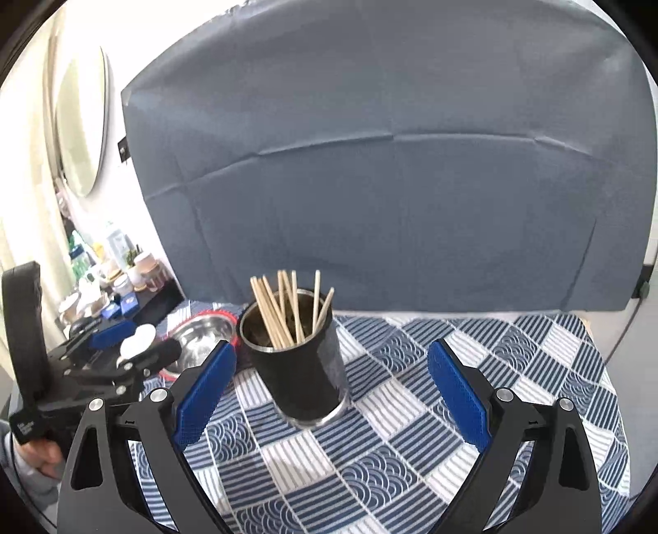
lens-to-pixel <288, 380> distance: 25.0 cm
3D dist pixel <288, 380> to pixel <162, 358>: 14.1 cm
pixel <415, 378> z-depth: 34.4 cm
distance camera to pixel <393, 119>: 28.5 cm
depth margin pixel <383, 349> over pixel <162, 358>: 26.0 cm
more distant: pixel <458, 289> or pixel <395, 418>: pixel <458, 289>
